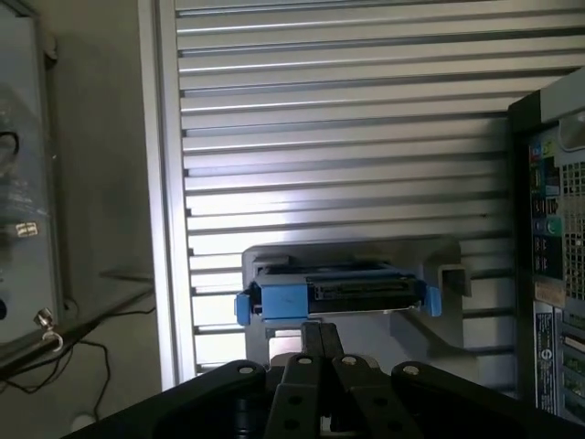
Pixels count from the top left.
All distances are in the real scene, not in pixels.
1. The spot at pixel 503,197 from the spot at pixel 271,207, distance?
about 23.2 centimetres
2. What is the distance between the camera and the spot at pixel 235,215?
about 36.0 centimetres
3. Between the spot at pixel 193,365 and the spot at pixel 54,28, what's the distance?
about 136.7 centimetres
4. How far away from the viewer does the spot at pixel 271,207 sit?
about 35.9 centimetres
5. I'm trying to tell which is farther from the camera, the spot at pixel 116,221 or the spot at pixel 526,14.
the spot at pixel 116,221
